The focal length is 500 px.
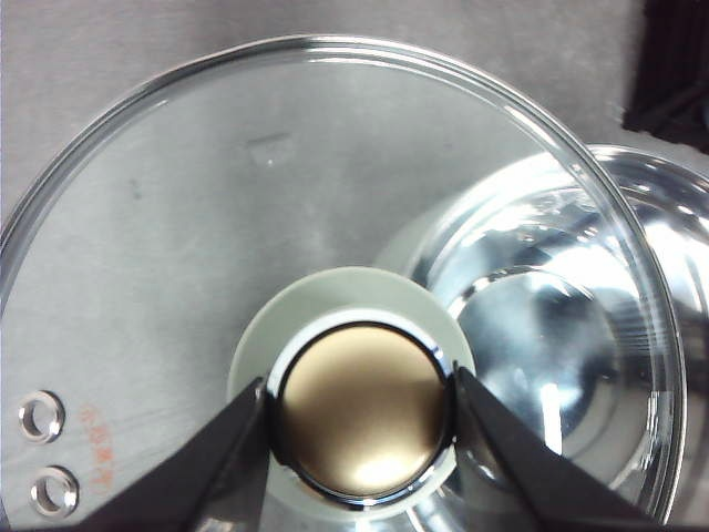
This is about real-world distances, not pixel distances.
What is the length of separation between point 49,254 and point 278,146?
174mm

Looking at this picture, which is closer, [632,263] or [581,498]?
[581,498]

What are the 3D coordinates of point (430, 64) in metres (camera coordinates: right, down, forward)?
(0.022, -0.070, 0.177)

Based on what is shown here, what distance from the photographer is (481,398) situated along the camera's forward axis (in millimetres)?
95

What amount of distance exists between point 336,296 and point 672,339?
0.130 meters

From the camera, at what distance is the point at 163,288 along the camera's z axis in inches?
13.94

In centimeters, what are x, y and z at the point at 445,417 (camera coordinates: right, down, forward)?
(1.6, 3.1, 10.3)

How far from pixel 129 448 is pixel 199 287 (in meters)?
0.116

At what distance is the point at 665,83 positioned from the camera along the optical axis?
1.270 feet

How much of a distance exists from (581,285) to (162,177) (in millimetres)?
300

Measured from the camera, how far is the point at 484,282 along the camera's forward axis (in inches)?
12.80

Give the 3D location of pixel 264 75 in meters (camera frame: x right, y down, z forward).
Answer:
(-0.079, -0.143, 0.383)

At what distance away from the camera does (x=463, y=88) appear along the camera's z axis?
0.182 meters

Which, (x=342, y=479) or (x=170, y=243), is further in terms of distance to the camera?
(x=170, y=243)

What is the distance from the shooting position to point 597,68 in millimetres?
419

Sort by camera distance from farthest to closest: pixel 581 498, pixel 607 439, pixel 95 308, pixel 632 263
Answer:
pixel 95 308 → pixel 607 439 → pixel 632 263 → pixel 581 498

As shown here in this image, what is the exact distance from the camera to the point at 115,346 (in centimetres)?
34.5

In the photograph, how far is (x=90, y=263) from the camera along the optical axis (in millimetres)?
350

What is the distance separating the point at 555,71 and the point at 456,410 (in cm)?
38.7

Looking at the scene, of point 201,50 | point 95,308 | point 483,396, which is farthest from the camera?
point 201,50

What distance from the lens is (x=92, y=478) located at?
0.333 metres

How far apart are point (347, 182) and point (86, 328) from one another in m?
0.208

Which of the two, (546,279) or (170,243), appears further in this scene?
(170,243)
